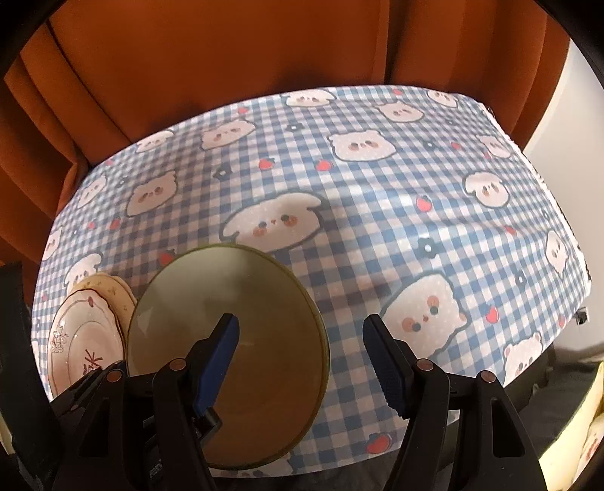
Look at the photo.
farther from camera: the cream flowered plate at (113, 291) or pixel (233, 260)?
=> The cream flowered plate at (113, 291).
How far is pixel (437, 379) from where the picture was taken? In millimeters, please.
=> About 63 mm.
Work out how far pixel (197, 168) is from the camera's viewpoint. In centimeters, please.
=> About 31.2 cm.
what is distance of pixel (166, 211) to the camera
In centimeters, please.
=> About 27.9 cm.
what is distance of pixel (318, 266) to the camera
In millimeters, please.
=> About 231 mm.
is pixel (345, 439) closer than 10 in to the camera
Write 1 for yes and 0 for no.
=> 1
